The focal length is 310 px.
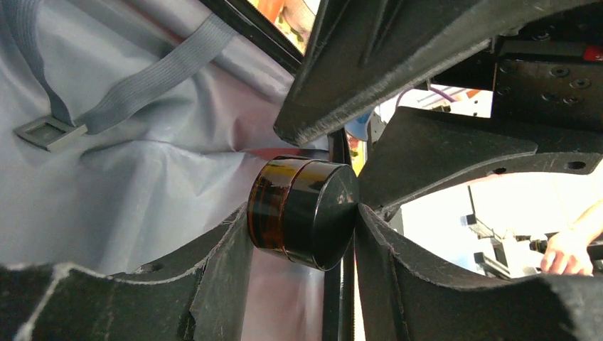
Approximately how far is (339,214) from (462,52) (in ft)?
0.231

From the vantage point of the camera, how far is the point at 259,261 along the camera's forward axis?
0.252m

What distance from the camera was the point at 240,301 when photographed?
10.4 centimetres

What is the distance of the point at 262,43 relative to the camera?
0.251 m

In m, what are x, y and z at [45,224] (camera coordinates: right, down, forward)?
(-0.166, 0.032, 0.193)

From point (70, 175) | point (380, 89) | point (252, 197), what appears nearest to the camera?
point (380, 89)

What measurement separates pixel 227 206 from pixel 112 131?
0.109m

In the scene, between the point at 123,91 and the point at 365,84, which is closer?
the point at 365,84

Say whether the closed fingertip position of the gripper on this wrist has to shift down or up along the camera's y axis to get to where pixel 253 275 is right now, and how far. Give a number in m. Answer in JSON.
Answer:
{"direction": "down", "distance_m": 0.065}

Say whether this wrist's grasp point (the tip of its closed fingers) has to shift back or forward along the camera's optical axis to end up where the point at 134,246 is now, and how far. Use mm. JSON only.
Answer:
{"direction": "forward", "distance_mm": 64}

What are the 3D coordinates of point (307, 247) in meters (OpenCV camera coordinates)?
(0.000, 0.027, 0.112)

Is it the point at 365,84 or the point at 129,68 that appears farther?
the point at 129,68

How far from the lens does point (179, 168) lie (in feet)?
0.827

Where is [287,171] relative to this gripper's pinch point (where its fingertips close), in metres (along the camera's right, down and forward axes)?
(-0.006, -0.018, -0.025)

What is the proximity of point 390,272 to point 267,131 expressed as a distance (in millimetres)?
241

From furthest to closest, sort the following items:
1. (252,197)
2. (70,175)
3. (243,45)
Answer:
(243,45)
(70,175)
(252,197)

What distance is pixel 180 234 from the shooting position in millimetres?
247

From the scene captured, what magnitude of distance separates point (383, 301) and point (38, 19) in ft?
0.810

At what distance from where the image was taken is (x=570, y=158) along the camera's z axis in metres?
0.141

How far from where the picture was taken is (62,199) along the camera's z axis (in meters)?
0.203

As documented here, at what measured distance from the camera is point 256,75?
26.7 centimetres

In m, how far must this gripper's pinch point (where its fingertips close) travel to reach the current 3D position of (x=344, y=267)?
0.103

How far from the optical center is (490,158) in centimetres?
14.9

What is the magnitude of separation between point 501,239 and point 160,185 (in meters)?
1.079

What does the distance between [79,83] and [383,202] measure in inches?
8.65

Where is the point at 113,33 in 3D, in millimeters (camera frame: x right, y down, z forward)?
(-143, -104, 225)

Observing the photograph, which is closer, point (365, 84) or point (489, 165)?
point (365, 84)
